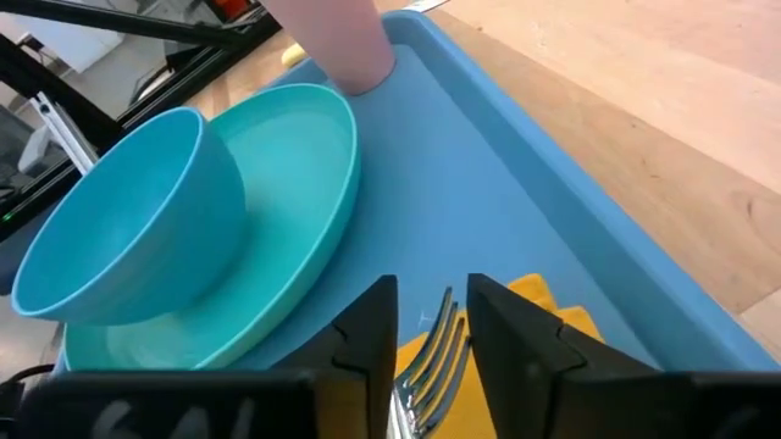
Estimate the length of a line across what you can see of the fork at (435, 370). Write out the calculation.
Physical size: about 2.1 cm
Opposite edges: (414, 358), (459, 384)
Apparent size = sqrt((459 - 414)^2 + (384 - 358)^2) = 52 px
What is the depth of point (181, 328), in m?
0.255
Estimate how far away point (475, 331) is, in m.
0.096
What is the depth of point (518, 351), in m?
0.072
